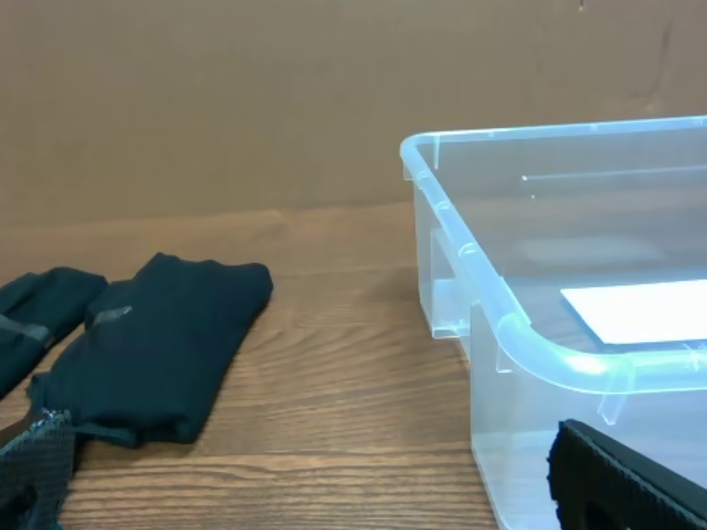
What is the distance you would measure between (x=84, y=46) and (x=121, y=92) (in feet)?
0.187

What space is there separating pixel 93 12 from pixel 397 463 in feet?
1.710

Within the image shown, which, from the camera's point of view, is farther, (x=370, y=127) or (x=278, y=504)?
(x=370, y=127)

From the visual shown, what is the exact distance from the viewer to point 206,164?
0.582 meters

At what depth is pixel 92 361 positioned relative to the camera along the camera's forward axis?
30.9cm

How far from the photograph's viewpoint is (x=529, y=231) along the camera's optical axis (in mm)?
424

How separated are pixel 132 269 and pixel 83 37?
0.837 feet

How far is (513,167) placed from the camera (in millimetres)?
396

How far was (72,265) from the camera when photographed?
1.657 ft

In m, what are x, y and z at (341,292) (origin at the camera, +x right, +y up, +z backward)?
(-0.012, -0.025, -0.450)

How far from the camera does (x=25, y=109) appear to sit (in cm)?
53.3

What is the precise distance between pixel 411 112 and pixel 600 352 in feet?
1.095

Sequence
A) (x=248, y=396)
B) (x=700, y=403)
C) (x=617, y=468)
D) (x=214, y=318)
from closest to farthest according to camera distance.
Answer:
(x=617, y=468), (x=700, y=403), (x=248, y=396), (x=214, y=318)

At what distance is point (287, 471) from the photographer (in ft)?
0.938

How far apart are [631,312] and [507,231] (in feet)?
0.360

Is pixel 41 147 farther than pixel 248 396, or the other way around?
pixel 41 147

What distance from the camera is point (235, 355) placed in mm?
376

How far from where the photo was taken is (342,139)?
0.581 metres

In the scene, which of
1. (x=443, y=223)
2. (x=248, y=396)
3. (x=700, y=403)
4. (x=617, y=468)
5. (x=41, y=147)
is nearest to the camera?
(x=617, y=468)

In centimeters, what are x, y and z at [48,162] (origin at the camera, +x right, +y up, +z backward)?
(-36.8, 12.3, -56.5)

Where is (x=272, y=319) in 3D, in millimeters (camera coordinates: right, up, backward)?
(-69, -46, -414)

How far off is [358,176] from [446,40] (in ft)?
0.577

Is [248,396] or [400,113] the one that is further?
[400,113]
